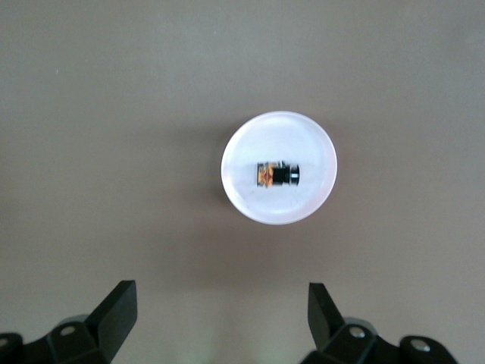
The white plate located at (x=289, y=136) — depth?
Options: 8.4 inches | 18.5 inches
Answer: 18.5 inches
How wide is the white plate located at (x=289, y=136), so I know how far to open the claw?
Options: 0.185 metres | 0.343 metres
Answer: 0.185 metres
